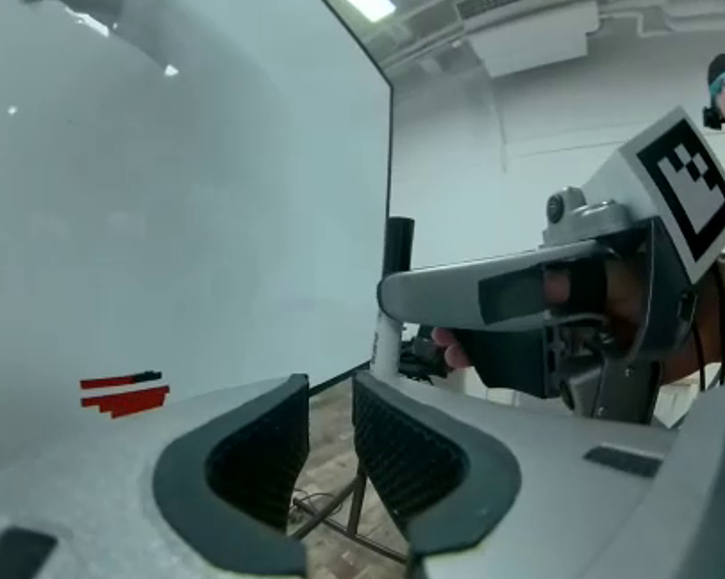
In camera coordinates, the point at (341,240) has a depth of 0.590m.
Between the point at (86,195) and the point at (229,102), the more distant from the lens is the point at (229,102).
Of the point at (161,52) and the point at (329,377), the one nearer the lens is the point at (161,52).
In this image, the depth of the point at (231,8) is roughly 0.243m.
